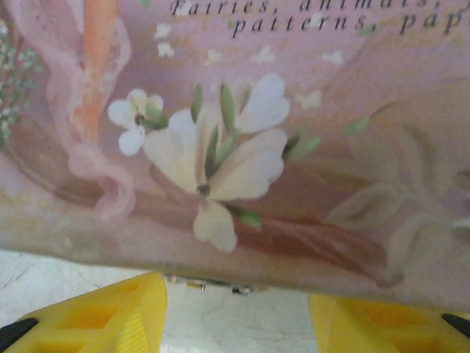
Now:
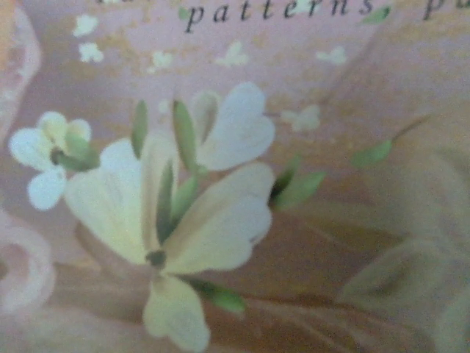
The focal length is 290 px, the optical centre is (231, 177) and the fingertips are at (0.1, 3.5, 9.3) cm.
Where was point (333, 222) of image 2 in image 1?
[325, 170]
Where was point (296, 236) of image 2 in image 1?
[299, 178]
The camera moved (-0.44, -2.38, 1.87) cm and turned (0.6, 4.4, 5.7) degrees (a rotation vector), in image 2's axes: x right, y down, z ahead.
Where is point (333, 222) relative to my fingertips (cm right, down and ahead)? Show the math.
In image 1: (325, 170)
Lens distortion: small
Corrected for the turn = (325, 170) rotated by (-0.6, -4.4, -5.7) degrees = (300, 165)
Shift in y = 165 - 222 = -57 px
Pixels from centre = 165 - 177 = -12 px
Depth = (focal length × move down - pixels from centre × move ahead) / shift = (290 × (-2.38) - (-12) × 1.87) / (-57) = (-690.2 - (-22.44)) / (-57) = -667.76 / (-57) = 11.7 cm
Right of the camera = (x - centre x) × depth / focal length = (333 - 231) × 11.7 / 290 = 4.1 cm
Down from the camera = (y - centre y) × depth / focal length = (222 - 177) × 11.7 / 290 = 1.8 cm
Offset = (right, down, depth) - fingertips = (4.1, 1.8, 11.7) - (0.1, 3.5, 9.3) = (4.0, -1.7, 2.4) cm
If I closed now, would that point be between the fingertips? no
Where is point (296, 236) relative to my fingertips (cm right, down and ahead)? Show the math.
In image 1: (299, 178)
Lens distortion: small
Corrected for the turn = (299, 178) rotated by (-0.6, -4.4, -5.7) degrees = (276, 175)
Shift in y = 175 - 236 = -61 px
Pixels from centre = 175 - 177 = -2 px
Depth = (focal length × move down - pixels from centre × move ahead) / shift = (290 × (-2.38) - (-2) × 1.87) / (-61) = (-690.2 - (-3.74)) / (-61) = -686.46 / (-61) = 11.3 cm
Right of the camera = (x - centre x) × depth / focal length = (296 - 231) × 11.3 / 290 = 2.5 cm
Down from the camera = (y - centre y) × depth / focal length = (236 - 177) × 11.3 / 290 = 2.3 cm
Offset = (right, down, depth) - fingertips = (2.5, 2.3, 11.3) - (0.1, 3.5, 9.3) = (2.4, -1.2, 2.0) cm
If I closed now, would that point be between the fingertips? no
